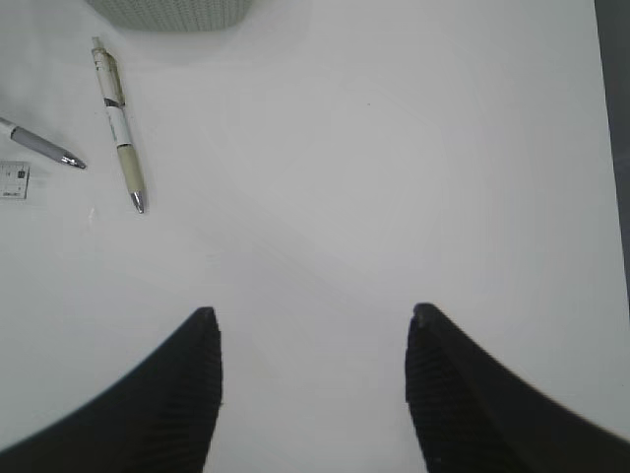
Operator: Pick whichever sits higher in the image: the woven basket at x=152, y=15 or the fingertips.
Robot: the woven basket at x=152, y=15
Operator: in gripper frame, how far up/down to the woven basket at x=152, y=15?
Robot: up by 6.0 centimeters
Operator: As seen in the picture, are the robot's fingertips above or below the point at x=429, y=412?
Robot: above
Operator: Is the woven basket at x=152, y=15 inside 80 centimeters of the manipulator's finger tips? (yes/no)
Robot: yes
